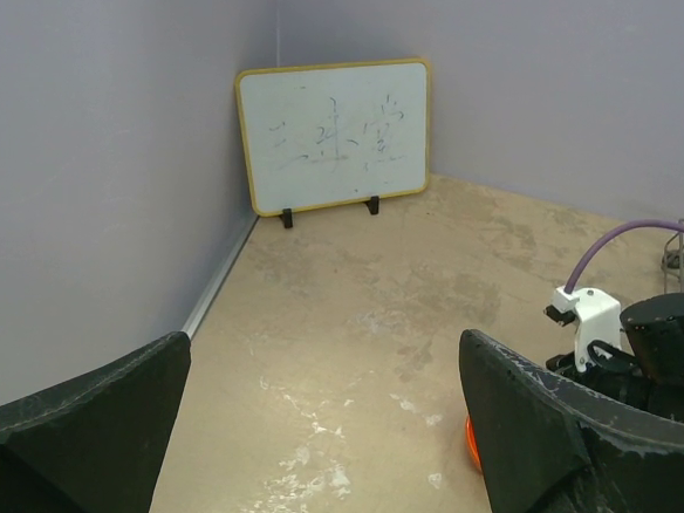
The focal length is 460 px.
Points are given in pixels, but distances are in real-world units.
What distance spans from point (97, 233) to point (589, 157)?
724mm

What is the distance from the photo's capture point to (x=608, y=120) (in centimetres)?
69.1

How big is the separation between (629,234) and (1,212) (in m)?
0.872

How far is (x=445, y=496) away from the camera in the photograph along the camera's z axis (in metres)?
0.504

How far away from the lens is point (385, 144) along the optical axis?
73.2 centimetres

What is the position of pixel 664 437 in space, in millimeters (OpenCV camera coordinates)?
(45, 25, 61)

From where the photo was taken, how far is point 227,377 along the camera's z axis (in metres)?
0.572

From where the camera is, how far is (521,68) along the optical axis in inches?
26.58

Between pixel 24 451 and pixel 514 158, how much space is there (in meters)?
0.816

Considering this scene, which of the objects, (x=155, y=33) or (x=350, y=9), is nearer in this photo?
(x=155, y=33)

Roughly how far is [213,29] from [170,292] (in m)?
0.327

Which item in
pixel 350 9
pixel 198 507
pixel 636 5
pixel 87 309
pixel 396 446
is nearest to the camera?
pixel 87 309

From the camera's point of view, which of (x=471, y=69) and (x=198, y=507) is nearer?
(x=198, y=507)

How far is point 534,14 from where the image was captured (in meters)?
0.619

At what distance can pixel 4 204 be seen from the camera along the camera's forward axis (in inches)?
12.95

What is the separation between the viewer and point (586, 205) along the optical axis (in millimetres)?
807

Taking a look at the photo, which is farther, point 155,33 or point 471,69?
point 471,69

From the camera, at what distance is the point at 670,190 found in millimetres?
740

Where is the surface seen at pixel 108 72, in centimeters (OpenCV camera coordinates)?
(-20.3, -16.0, 39.7)

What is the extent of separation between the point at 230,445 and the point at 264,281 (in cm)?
23.2

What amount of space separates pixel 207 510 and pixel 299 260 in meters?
0.348

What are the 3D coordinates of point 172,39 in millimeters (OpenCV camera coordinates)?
(-175, -224, 473)

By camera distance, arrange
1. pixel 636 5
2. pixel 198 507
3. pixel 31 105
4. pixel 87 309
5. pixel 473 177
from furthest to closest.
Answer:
pixel 473 177
pixel 636 5
pixel 198 507
pixel 87 309
pixel 31 105
